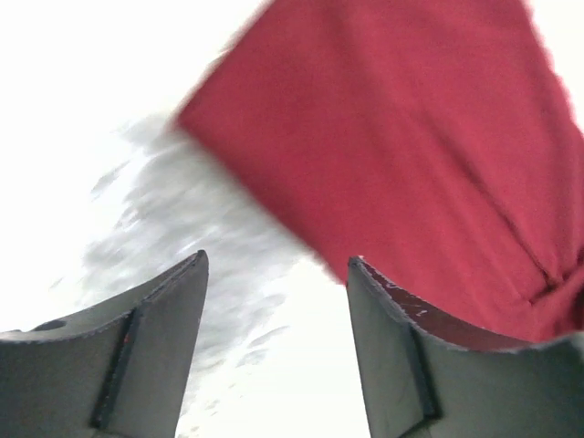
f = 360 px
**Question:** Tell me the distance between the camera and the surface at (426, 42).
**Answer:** approx. 22.1 cm

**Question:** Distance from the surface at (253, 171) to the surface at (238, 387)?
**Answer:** approx. 13.8 cm

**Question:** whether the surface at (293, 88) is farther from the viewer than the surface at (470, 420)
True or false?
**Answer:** true

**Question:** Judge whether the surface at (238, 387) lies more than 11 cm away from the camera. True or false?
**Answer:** true

